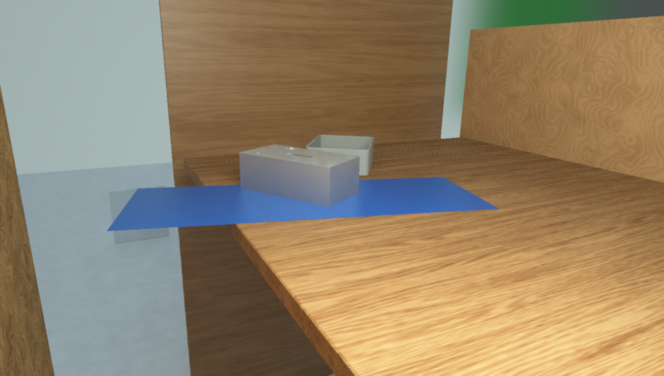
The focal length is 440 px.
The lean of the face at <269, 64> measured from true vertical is 0°.
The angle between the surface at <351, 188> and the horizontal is 90°.
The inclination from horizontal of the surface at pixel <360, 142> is 90°.
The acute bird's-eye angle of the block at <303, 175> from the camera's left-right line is 31°.
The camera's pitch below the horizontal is 16°.
